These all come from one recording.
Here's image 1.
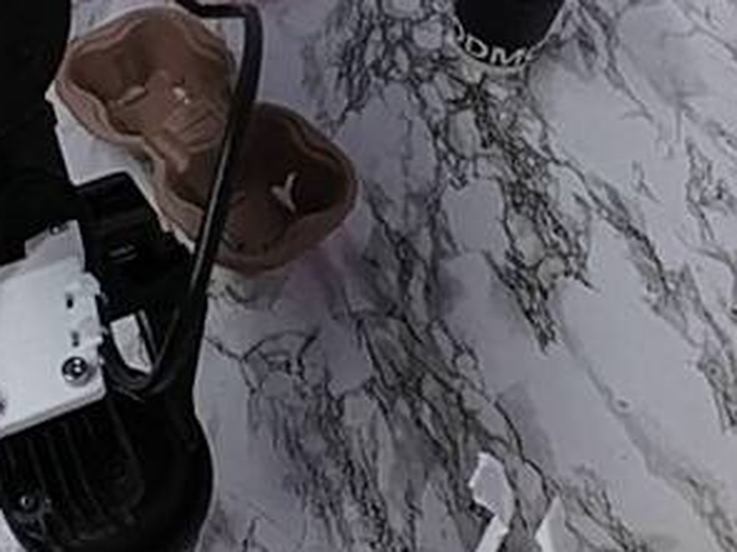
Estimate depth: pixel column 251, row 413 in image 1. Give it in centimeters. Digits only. 46.1
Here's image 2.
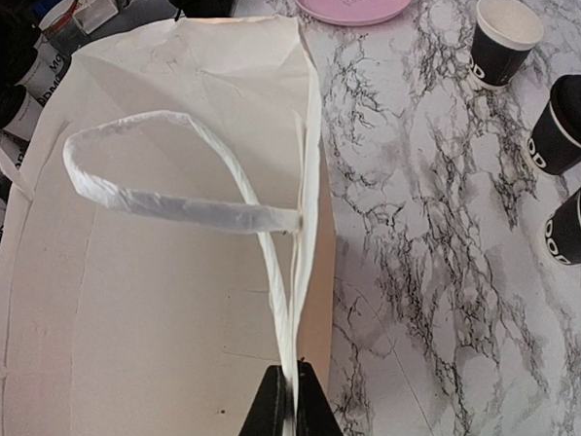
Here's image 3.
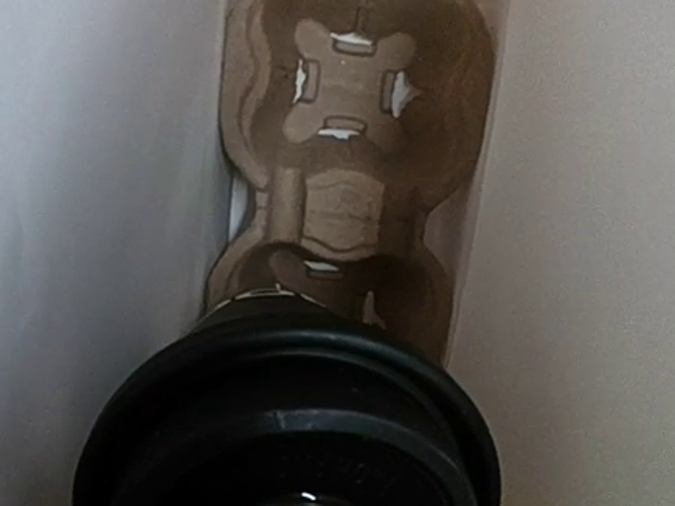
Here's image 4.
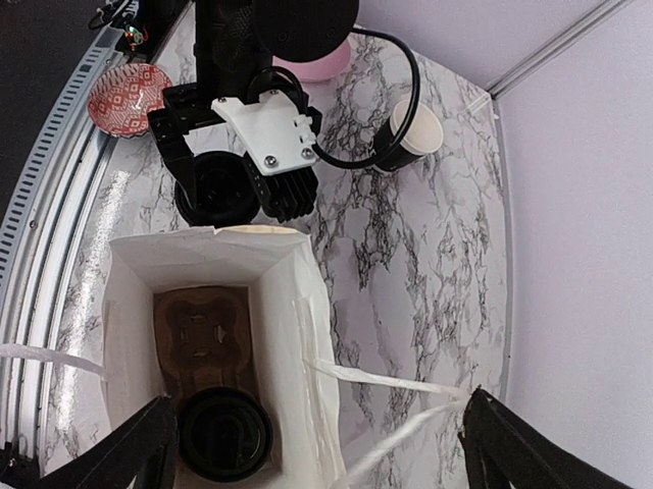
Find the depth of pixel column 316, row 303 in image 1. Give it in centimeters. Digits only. 49.8
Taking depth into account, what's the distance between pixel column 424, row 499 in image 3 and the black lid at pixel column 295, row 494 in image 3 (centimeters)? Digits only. 2.2
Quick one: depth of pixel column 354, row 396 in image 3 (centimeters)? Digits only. 8.4
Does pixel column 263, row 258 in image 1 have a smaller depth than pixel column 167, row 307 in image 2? No
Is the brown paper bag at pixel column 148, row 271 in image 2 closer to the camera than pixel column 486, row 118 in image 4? Yes
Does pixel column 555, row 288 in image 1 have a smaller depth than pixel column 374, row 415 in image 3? No
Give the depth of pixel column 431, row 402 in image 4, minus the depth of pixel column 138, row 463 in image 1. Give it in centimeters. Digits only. 18.0
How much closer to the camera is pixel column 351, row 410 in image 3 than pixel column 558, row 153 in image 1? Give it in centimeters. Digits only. 49.6
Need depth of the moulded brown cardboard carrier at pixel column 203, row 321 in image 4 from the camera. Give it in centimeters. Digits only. 39.6
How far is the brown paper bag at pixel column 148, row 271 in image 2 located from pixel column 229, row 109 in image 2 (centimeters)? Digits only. 9.1
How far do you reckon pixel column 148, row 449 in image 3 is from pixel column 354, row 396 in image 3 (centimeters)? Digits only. 3.4
